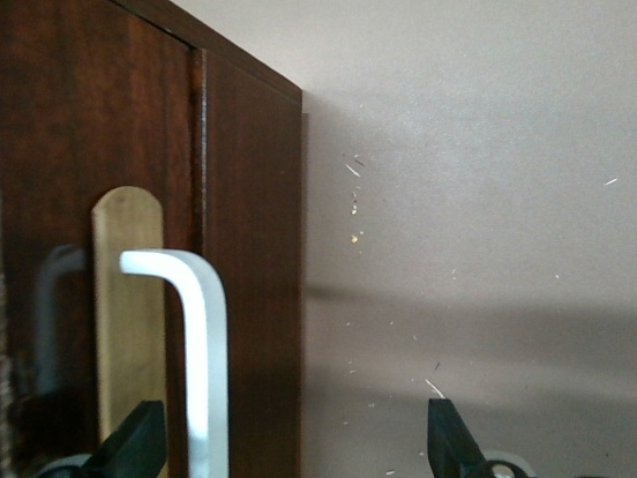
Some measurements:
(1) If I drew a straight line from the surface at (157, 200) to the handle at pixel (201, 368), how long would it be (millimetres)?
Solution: 64 mm.
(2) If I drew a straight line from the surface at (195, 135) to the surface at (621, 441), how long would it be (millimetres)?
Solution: 265 mm.
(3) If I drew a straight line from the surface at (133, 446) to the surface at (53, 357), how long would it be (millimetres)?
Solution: 33 mm.
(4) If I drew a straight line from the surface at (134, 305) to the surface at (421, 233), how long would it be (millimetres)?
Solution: 170 mm.
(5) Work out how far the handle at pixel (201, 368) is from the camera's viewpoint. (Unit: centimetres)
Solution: 13.6 cm.
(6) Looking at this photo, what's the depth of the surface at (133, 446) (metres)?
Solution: 0.126 m.
